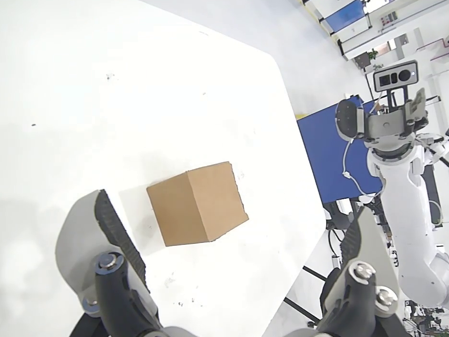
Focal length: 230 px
In the real world, how wide is the carton, in m?
0.11 m

